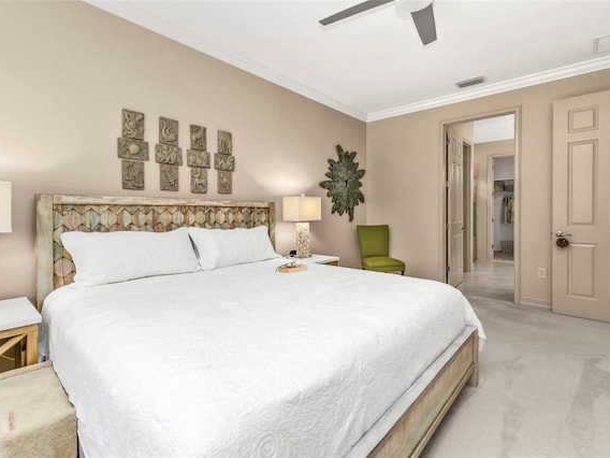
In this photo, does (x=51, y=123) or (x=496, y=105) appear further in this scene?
(x=496, y=105)

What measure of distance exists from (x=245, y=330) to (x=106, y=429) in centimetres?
50

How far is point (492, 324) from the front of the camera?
11.1ft

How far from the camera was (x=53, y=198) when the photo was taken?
2233mm

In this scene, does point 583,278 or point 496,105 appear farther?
point 496,105

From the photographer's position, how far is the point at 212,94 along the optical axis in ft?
10.6

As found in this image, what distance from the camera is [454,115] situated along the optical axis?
4466 mm

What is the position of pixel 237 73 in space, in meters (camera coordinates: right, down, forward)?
(-0.68, -1.59, 3.44)

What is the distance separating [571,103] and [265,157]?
3.36 metres

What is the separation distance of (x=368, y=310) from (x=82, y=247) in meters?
1.80

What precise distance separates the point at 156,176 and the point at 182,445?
2.47 m

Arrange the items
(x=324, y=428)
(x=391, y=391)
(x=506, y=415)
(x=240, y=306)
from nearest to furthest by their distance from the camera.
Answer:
(x=324, y=428), (x=391, y=391), (x=240, y=306), (x=506, y=415)

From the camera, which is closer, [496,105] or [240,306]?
[240,306]

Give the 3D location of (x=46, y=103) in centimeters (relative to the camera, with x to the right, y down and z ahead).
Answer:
(-173, -84, 229)

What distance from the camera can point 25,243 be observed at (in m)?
2.23

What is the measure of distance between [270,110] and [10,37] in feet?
7.18

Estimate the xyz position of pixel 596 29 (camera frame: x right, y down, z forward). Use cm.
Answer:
(257, -176, 286)

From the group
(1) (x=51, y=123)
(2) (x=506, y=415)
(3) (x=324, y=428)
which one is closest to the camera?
(3) (x=324, y=428)

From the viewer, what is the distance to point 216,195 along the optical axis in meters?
3.27

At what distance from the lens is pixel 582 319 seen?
3461 millimetres

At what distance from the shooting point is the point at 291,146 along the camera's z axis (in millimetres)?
4070

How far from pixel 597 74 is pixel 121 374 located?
4.91m

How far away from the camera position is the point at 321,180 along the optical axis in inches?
179
